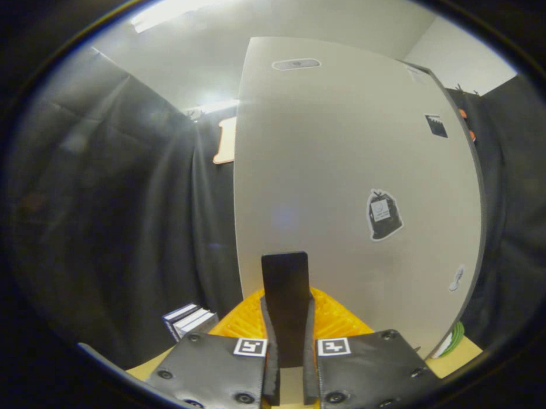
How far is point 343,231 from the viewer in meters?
0.156

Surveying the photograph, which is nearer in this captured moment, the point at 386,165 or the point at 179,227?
the point at 386,165

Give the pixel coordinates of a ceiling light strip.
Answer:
[190, 6]

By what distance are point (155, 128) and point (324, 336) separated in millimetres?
1193

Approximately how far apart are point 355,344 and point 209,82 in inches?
60.93

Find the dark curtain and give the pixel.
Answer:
(108, 214)

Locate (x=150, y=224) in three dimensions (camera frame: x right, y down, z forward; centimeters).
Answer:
(-56.3, 9.6, 74.6)

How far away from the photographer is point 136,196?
731 mm

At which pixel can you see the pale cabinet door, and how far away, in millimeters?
[348, 166], 164 millimeters

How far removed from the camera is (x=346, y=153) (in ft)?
0.545

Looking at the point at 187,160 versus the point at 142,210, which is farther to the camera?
the point at 187,160

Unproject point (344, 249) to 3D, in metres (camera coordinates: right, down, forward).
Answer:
(0.061, 0.045, 0.154)

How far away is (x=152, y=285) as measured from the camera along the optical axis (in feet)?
2.187

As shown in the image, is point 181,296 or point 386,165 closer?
point 386,165

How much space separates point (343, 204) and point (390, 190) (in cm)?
5.0

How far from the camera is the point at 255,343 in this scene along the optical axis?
64 millimetres

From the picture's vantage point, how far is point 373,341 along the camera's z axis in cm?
5.4

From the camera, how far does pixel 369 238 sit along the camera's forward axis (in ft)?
0.499

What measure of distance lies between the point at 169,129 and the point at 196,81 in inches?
21.00

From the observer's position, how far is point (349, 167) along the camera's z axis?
6.44 inches
